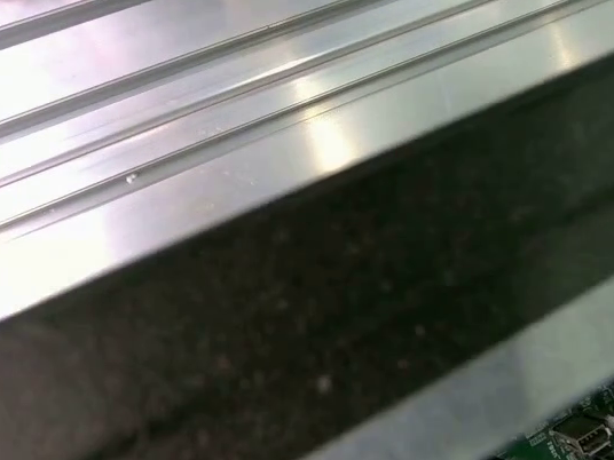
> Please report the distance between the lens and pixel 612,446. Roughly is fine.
191 millimetres
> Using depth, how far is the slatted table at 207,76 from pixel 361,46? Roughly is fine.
77 millimetres
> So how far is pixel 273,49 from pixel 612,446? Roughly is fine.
225 millimetres
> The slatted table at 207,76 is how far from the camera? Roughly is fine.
205 millimetres
